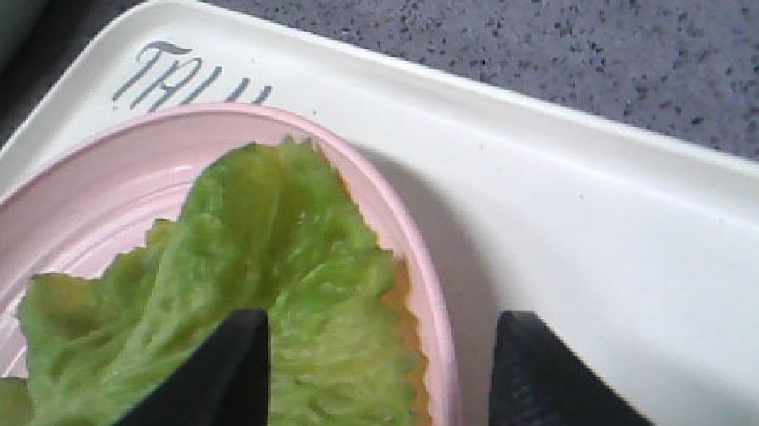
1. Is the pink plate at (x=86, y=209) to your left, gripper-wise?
Yep
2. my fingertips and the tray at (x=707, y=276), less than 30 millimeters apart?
Nope
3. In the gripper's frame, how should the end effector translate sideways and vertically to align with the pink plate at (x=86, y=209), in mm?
left: 97 and down: 28
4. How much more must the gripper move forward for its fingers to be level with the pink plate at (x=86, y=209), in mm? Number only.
131
